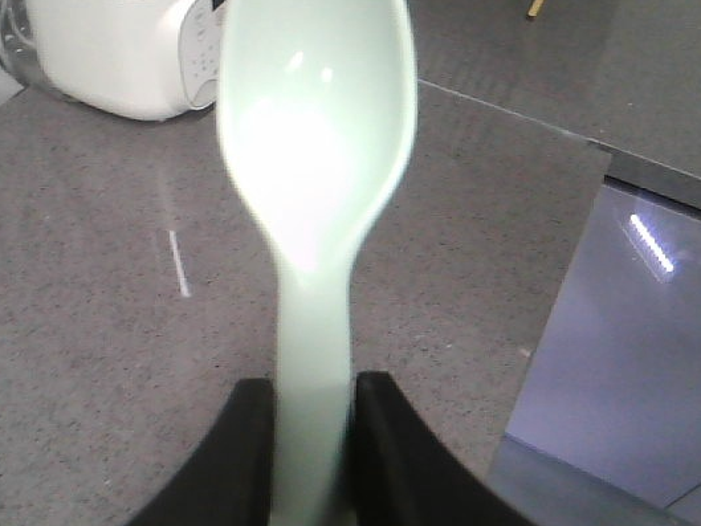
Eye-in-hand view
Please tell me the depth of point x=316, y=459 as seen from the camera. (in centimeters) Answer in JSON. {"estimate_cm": 11.7}
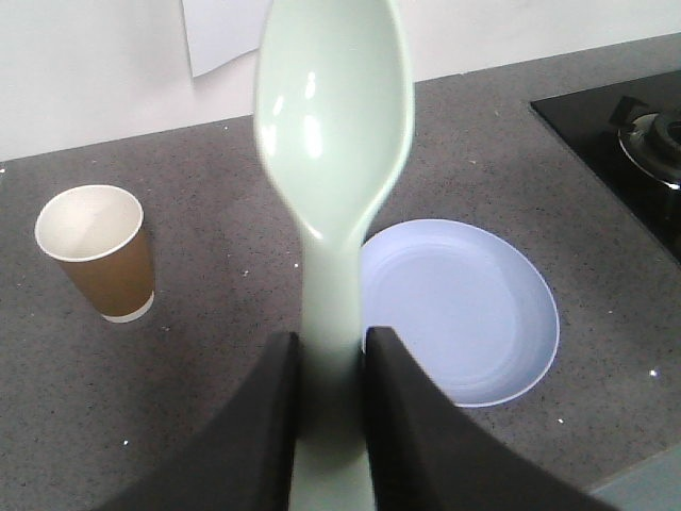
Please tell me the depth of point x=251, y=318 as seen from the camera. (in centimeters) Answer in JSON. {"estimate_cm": 55.4}
